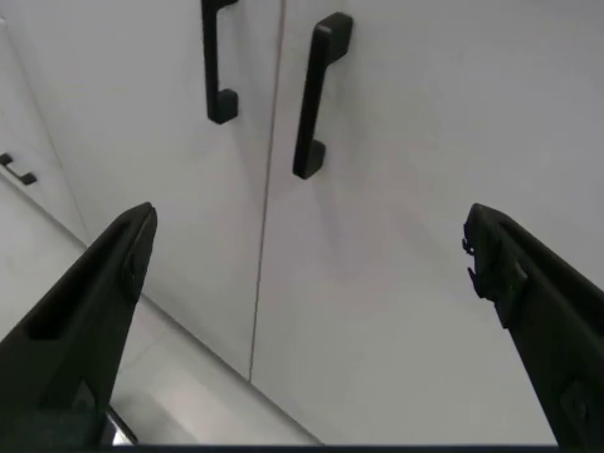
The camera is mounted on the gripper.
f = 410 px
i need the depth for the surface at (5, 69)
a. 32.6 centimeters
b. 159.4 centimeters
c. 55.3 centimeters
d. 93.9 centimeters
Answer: c
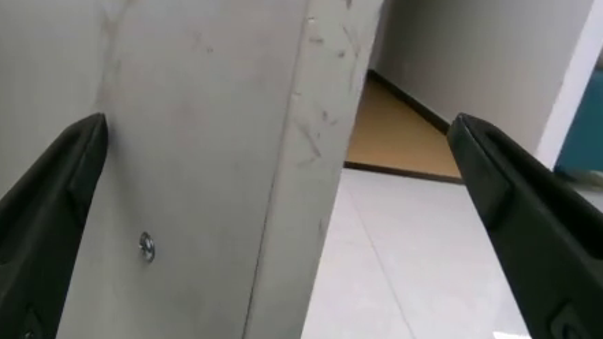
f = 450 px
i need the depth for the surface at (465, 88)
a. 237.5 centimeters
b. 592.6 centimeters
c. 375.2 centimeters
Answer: a
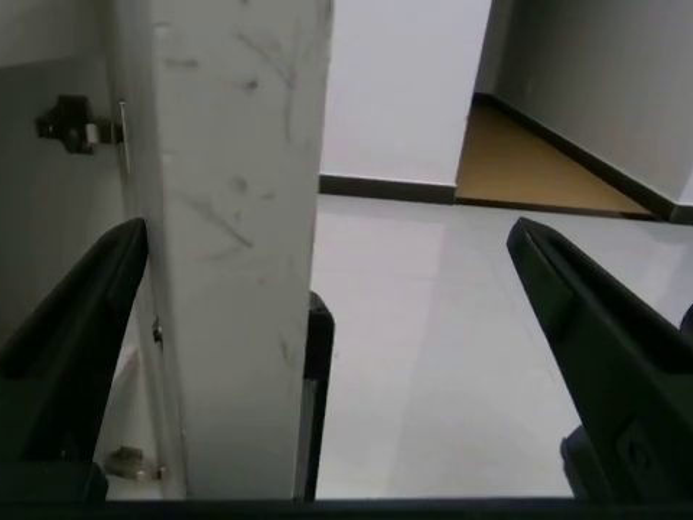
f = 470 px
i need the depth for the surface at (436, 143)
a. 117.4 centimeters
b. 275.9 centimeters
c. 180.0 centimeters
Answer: c
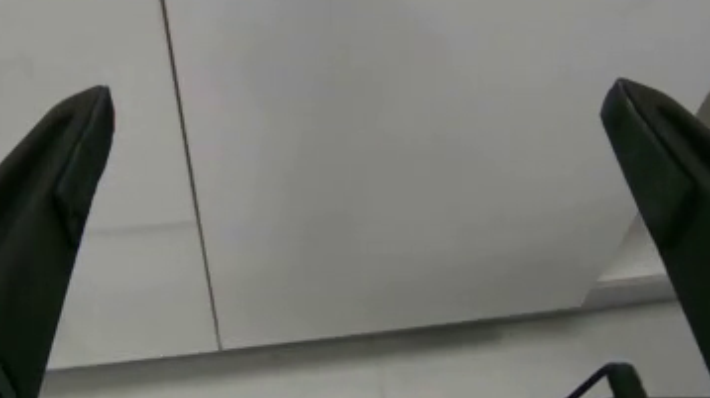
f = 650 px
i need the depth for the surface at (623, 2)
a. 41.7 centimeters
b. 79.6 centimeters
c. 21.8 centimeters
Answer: a
